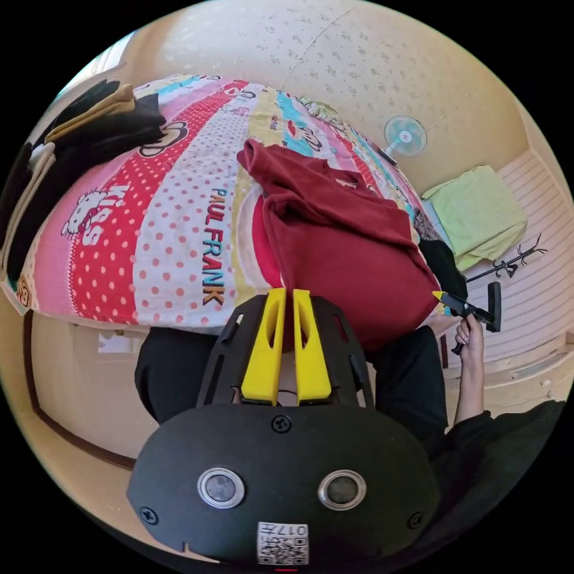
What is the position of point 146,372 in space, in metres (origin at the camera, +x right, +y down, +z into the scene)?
(-0.177, 0.100, 0.151)

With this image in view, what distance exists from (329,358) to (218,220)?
9.01 inches

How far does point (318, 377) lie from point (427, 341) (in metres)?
0.642

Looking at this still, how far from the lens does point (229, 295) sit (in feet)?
0.665

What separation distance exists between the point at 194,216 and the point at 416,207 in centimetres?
125.9

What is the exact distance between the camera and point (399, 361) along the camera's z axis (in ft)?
1.582

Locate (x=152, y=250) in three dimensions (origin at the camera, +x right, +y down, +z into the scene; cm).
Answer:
(-16.9, -5.2, 16.4)

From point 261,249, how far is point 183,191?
16.0 centimetres

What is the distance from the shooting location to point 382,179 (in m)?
0.738

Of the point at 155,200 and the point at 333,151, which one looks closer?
the point at 155,200

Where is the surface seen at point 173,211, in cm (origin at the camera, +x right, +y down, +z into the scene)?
(-16.1, -11.3, 18.7)

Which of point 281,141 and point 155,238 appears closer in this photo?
point 155,238

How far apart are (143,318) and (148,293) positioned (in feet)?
0.101

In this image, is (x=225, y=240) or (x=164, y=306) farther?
(x=225, y=240)

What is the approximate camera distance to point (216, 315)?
0.630 feet

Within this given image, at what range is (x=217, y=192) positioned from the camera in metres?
0.231

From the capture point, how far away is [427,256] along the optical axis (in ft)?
2.085

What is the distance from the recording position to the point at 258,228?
245mm

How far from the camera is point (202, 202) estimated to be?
21.3 centimetres

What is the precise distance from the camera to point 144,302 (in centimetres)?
15.6

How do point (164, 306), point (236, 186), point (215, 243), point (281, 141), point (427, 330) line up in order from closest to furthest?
point (164, 306) < point (215, 243) < point (236, 186) < point (281, 141) < point (427, 330)

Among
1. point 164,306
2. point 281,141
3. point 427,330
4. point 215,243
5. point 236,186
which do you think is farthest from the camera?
point 427,330
